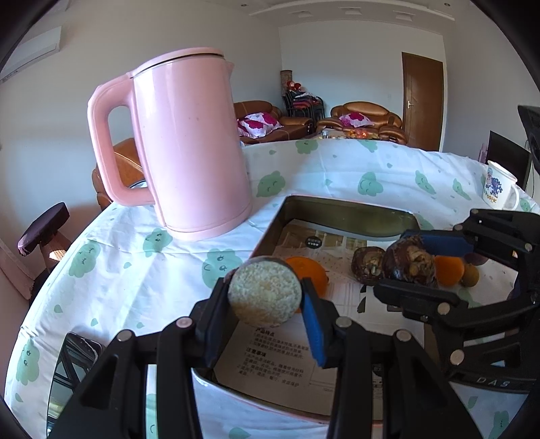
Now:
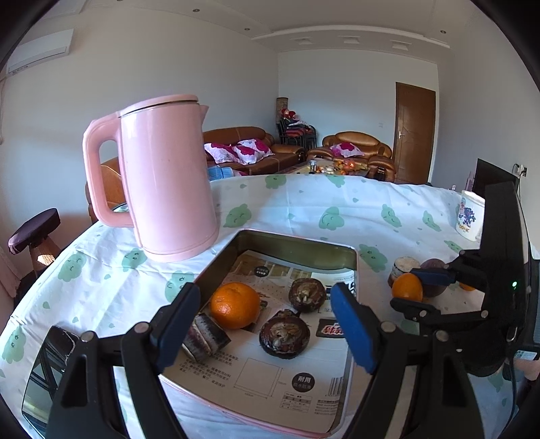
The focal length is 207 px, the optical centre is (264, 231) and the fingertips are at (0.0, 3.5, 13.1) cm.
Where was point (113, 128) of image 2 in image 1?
[124, 90]
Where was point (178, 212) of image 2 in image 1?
[209, 180]
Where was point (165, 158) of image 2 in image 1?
[191, 117]
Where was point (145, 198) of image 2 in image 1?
[168, 166]
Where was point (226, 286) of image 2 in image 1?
[289, 259]
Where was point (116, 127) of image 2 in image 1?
[128, 89]
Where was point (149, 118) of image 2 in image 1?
[168, 73]
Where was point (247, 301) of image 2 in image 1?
[315, 275]
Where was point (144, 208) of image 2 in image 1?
[167, 179]
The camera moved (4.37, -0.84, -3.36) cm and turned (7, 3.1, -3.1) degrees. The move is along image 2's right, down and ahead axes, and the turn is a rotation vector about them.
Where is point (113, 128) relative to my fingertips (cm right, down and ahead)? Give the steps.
Same point in image 1: (124, 90)
Lens distortion: too large to triangulate
Depth by eye ≈ 18.8 cm
Right of the camera ≈ -19.4 cm
Down from the camera ≈ -13.2 cm
From the fingertips = (right, down, depth) - fingertips = (-19.4, -13.2, 18.8) - (0.0, 3.5, 13.1) = (-19.4, -16.7, 5.7) cm
Is that point where the fingertips would close? no
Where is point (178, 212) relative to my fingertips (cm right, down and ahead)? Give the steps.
Same point in image 1: (209, 180)
Lens distortion: too large to triangulate
Depth by eye ≈ 26.1 cm
Right of the camera ≈ -11.6 cm
Down from the camera ≈ -2.5 cm
From the fingertips = (right, down, depth) - fingertips = (-11.6, -2.5, 26.1) - (0.0, 3.5, 13.1) = (-11.6, -6.0, 13.0) cm
Is that point where the fingertips would close? no
